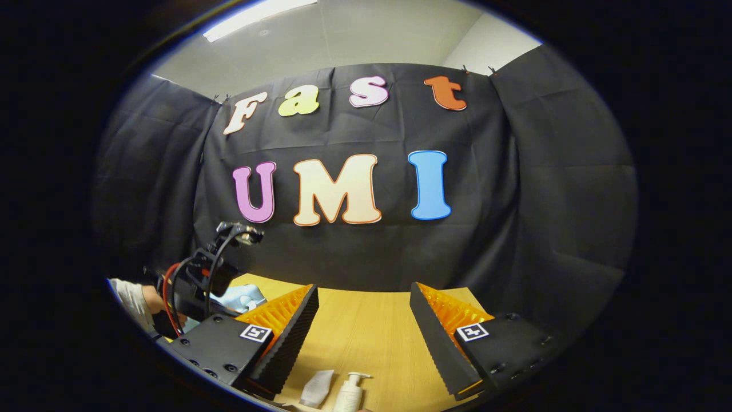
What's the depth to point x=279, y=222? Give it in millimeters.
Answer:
Point x=279, y=222 sits about 812 mm away.
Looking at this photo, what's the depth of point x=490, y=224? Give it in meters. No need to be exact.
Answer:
0.68 m from the camera.
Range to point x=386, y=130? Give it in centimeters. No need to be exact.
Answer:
It's roughly 77 cm from the lens.
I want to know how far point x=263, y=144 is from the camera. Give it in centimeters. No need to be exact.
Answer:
That's 82 cm.
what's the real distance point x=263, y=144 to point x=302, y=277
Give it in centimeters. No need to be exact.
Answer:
Best guess: 82 cm.
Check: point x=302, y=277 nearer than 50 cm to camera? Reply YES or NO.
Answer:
NO
